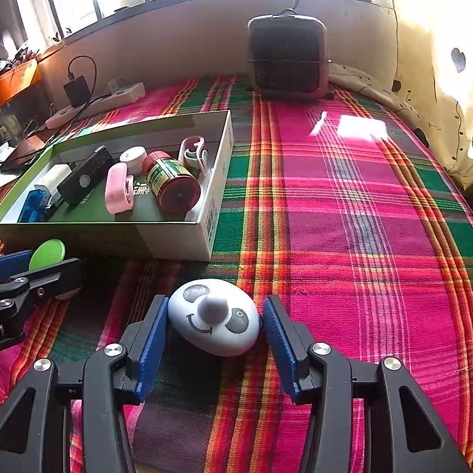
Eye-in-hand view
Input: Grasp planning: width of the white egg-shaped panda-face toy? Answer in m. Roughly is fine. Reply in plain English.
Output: The true width of the white egg-shaped panda-face toy is 0.04 m.
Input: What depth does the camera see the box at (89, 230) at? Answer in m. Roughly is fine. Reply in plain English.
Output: Along the camera's viewing axis, the box at (89, 230) is 0.15 m out.
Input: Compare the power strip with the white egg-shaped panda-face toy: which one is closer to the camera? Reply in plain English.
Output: In the depth comparison of the power strip and the white egg-shaped panda-face toy, the closer one is the white egg-shaped panda-face toy.
